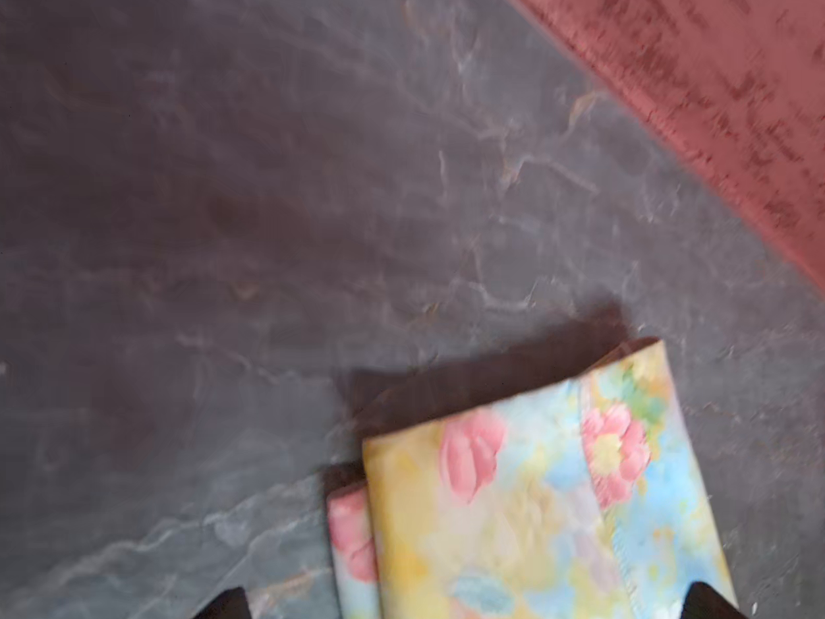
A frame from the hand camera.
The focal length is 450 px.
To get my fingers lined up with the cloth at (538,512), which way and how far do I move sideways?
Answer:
3.0 cm right, more or less.
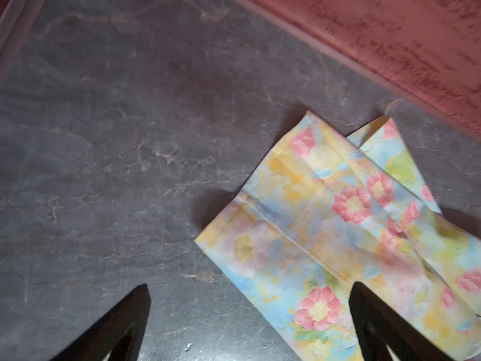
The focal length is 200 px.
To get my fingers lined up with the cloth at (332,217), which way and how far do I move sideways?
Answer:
10.5 cm right, more or less.
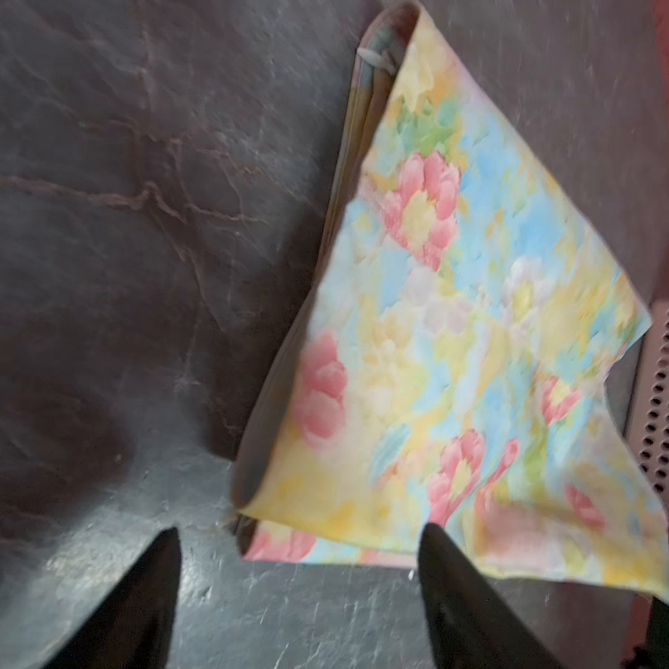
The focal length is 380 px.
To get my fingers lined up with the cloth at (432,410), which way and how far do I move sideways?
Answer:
5.8 cm right, more or less.
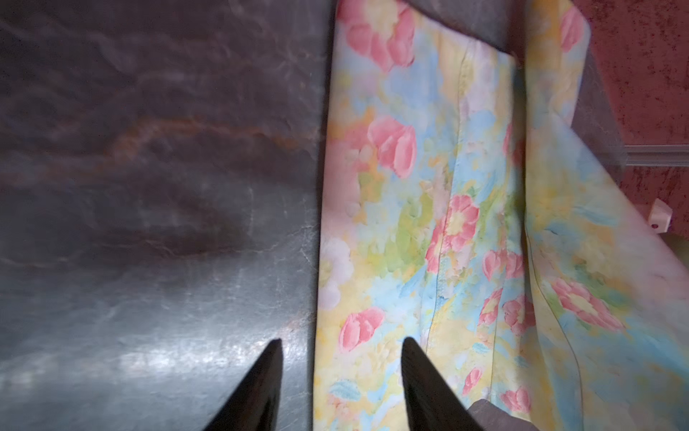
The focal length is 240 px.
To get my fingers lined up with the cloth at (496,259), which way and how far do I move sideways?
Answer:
14.3 cm right, more or less.
